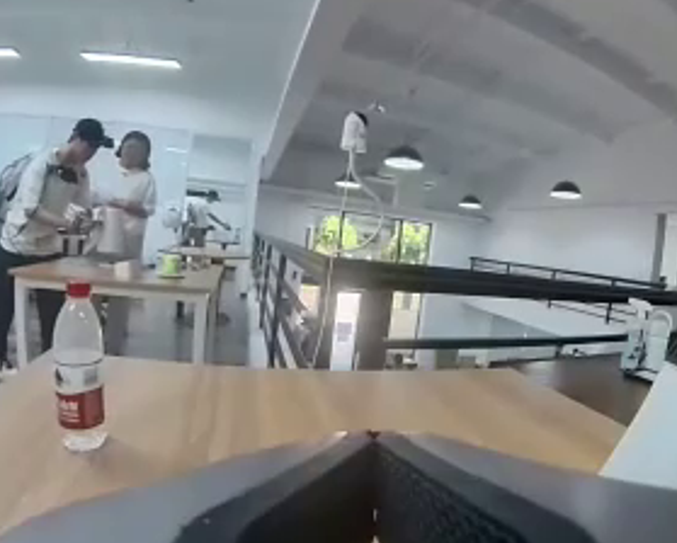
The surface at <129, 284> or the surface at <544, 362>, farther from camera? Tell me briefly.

The surface at <129, 284>, I'd say.

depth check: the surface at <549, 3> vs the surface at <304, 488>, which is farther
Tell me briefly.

Probably the surface at <549, 3>.

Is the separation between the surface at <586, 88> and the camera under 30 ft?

Yes

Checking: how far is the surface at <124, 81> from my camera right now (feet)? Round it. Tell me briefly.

Maybe 14 ft.

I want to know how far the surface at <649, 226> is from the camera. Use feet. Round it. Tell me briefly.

It's roughly 14 ft from the lens.

